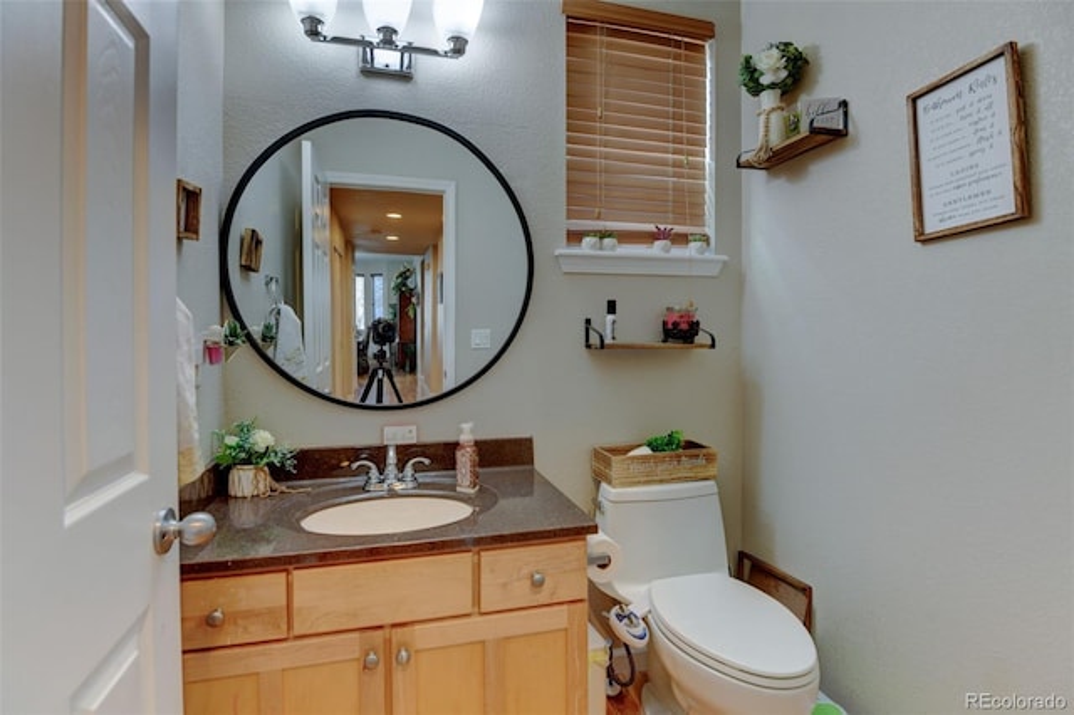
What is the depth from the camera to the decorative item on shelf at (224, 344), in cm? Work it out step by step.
Edge pixels: (226, 320), (226, 359)
Physical span across the view ≈ 10.1 cm
Span in pixels = 359 - 320 = 39 px
Focal length ≈ 540 px
Depth = focal length * physical span / span in pixels = 540 * 10.1 / 39 = 139.8 cm
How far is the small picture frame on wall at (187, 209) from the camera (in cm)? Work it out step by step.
Edge pixels: (189, 182), (188, 240)
Physical span across the view ≈ 13.5 cm
Span in pixels = sqrt((189 - 188)^2 + (240 - 182)^2) = 58 px
Depth = focal length * physical span / span in pixels = 540 * 13.5 / 58 = 125.7 cm
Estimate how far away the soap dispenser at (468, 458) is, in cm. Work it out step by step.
Edge pixels: (465, 422), (468, 493)
Physical span across the view ≈ 20.3 cm
Span in pixels = sqrt((468 - 465)^2 + (493 - 422)^2) = 71 px
Depth = focal length * physical span / span in pixels = 540 * 20.3 / 71 = 154.4 cm
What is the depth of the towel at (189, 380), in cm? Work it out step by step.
Edge pixels: (187, 307), (191, 482)
Physical span across the view ≈ 36.7 cm
Span in pixels = sqrt((191 - 187)^2 + (482 - 307)^2) = 175 px
Depth = focal length * physical span / span in pixels = 540 * 36.7 / 175 = 113.2 cm
